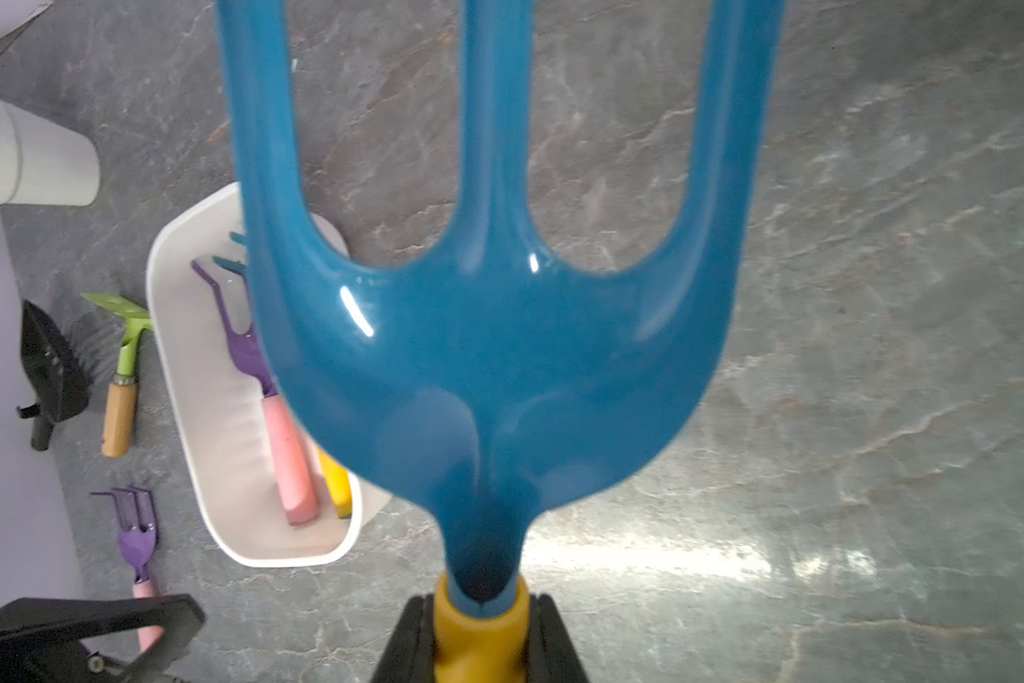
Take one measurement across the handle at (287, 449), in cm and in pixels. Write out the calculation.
Actual span ≈ 9.9 cm
Edges: (275, 395), (304, 522)
Apparent span = sqrt((304 - 275)^2 + (522 - 395)^2) = 130 px
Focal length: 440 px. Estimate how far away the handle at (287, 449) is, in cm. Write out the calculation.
Distance from the camera = focal length * actual span / apparent span = 440 * 9.9 / 130 = 33.5 cm
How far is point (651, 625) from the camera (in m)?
0.274
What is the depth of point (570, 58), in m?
0.253
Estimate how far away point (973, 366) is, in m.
0.201
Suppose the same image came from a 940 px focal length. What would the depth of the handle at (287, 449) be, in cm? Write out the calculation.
Distance from the camera = focal length * actual span / apparent span = 940 * 9.9 / 130 = 71.6 cm
